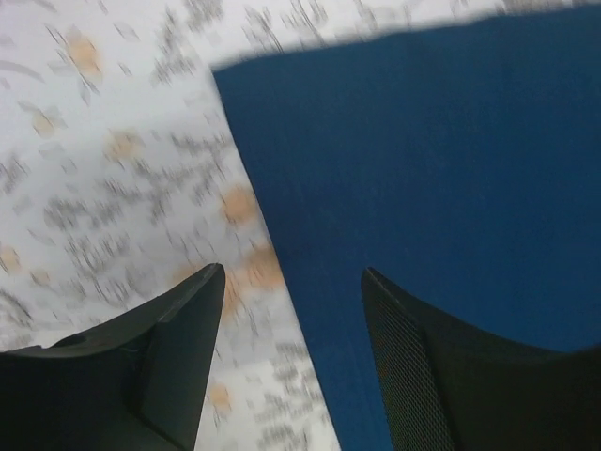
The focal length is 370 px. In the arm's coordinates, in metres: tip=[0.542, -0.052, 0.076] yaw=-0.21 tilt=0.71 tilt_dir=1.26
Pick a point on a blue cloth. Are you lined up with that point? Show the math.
Blue cloth: at (430, 157)
Spot straight below the gripper: (281, 243)
Error right in the picture ≈ 0.081 m
Error up in the picture ≈ 0.048 m
Picture right, in the arm's axes = (cos(yaw), sin(yaw)) = (cos(-0.21), sin(-0.21)) = (0.978, -0.208)
Picture up, in the arm's axes = (-sin(yaw), cos(yaw)) = (0.208, 0.978)
Move = error right × picture right + error up × picture up = 0.081 × (0.978, -0.208) + 0.048 × (0.208, 0.978) = (0.089, 0.030) m
Target = tip + move = (0.542, -0.052) + (0.089, 0.030) = (0.631, -0.022) m
Distance to move = √(0.089² + 0.030²) = 0.094 m
Lined up (within 0.02 m)? 0.094 ≥ 0.02, so no
